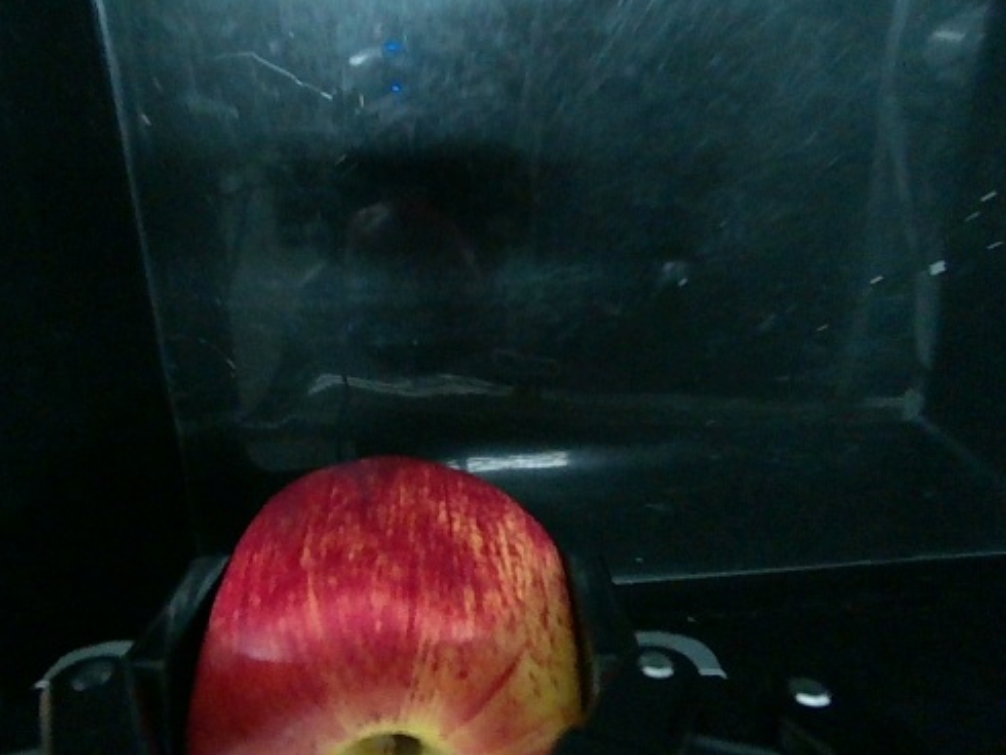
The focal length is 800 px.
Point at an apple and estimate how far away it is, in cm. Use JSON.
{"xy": [391, 632], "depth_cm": 11.5}
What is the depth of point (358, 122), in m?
0.21
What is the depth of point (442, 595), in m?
0.12
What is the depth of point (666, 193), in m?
0.23
